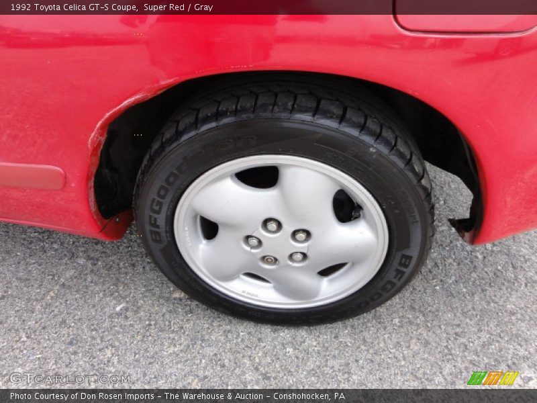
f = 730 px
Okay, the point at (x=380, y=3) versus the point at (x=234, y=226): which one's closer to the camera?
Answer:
The point at (x=380, y=3).
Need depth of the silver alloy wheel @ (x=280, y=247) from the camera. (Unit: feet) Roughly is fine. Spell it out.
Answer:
Five feet.
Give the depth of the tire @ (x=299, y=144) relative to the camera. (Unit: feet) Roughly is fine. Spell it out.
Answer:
Four feet.
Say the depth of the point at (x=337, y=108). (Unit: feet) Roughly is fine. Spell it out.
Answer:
Four feet.
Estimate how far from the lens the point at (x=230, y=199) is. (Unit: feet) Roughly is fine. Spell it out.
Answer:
Five feet.
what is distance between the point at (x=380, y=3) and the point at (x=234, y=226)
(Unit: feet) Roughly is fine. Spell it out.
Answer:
Two feet.
